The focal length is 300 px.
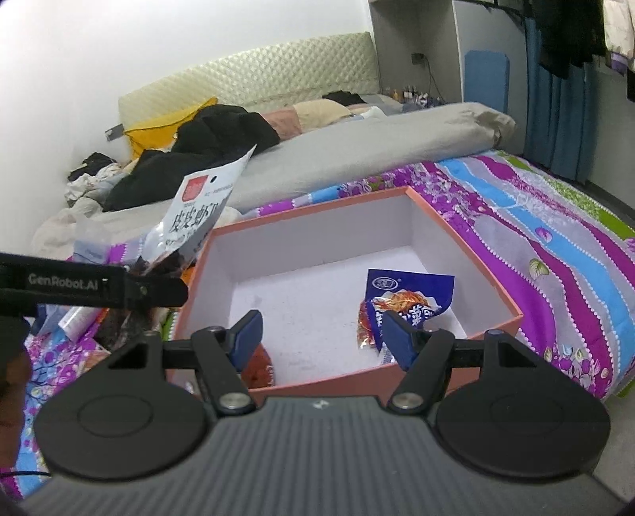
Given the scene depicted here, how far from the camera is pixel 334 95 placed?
1492mm

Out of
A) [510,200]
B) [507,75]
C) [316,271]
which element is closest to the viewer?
[316,271]

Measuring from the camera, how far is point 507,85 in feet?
4.08

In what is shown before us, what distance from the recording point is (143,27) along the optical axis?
4.369 ft

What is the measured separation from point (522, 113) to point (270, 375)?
2481mm

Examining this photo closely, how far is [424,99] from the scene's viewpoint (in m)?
1.86

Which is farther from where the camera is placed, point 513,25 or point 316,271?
point 513,25

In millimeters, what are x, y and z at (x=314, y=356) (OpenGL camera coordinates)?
(-12, -145, -365)

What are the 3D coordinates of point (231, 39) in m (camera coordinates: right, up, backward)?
(-0.614, 1.387, -1.559)

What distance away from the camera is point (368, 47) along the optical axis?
1715 millimetres

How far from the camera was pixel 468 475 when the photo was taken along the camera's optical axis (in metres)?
0.03

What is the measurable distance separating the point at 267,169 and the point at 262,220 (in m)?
0.42

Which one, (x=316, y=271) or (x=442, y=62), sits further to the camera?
(x=442, y=62)

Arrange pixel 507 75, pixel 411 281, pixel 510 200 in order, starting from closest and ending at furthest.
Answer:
pixel 411 281, pixel 510 200, pixel 507 75

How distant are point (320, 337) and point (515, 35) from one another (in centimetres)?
241.4

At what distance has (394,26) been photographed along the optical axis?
1.66 meters

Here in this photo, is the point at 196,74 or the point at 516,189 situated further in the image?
the point at 196,74

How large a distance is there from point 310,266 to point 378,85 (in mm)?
1838

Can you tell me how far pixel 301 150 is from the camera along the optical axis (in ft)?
2.91

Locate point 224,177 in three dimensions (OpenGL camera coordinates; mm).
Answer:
(-82, 56, -232)

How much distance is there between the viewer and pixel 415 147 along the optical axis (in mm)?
770

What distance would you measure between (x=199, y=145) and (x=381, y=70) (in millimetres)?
1553

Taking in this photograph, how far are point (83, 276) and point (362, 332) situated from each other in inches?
13.25
